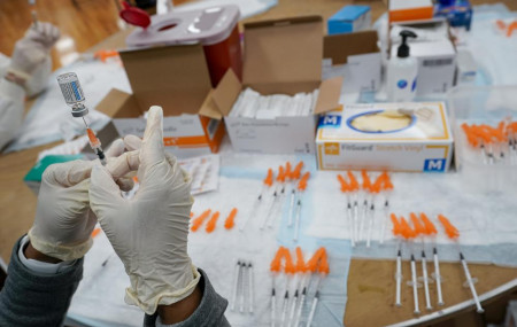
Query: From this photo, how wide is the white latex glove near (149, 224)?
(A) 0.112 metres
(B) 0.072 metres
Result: A
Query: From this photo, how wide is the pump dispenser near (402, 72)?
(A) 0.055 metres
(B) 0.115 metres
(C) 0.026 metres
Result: A
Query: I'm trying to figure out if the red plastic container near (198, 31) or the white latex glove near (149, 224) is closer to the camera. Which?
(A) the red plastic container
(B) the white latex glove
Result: B
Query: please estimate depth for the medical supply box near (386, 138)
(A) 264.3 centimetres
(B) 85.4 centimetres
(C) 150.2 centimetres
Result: B
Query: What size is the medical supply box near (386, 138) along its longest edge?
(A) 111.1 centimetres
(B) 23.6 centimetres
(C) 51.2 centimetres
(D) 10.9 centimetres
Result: B
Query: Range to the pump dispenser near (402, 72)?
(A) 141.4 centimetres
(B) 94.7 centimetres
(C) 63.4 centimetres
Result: B
